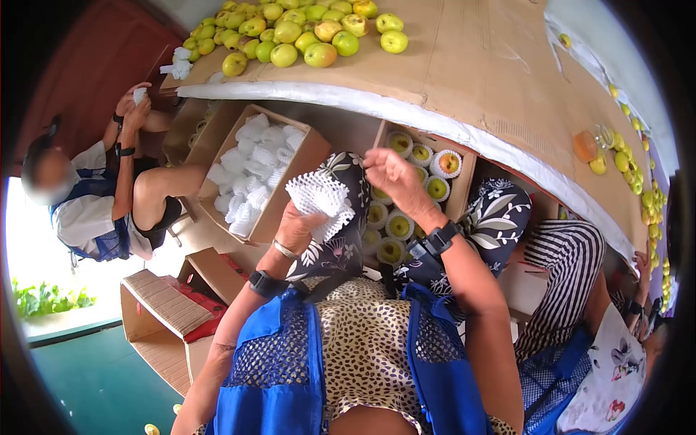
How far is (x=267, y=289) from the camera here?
0.33 meters

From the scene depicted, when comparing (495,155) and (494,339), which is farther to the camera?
(495,155)

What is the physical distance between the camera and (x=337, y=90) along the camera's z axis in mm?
398

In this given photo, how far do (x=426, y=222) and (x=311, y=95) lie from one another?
34.6cm

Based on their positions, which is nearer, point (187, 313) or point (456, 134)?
point (456, 134)

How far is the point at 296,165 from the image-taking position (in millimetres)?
603

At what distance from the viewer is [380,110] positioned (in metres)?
0.39

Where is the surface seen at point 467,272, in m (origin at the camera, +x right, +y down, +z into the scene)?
(0.183, 0.071, 0.294)

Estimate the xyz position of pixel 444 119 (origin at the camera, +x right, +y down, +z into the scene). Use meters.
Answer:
(0.186, -0.200, 0.357)

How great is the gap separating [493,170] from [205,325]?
3.384 ft

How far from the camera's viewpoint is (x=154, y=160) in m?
0.79

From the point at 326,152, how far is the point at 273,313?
0.56 metres

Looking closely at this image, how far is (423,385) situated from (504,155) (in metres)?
0.41

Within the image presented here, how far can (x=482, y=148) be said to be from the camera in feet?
1.14

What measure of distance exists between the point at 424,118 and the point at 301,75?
28.1cm

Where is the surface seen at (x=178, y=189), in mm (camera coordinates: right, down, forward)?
(-526, -112, 546)

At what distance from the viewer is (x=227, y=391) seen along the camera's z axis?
148mm

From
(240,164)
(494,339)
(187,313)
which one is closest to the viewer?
(494,339)

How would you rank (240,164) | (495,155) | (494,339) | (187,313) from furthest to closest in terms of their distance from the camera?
(240,164) > (187,313) > (495,155) > (494,339)

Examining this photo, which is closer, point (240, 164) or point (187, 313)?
point (187, 313)

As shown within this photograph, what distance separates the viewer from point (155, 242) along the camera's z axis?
2.095 feet

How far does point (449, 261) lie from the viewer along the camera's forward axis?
321mm

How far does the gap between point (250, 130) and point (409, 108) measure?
521 millimetres
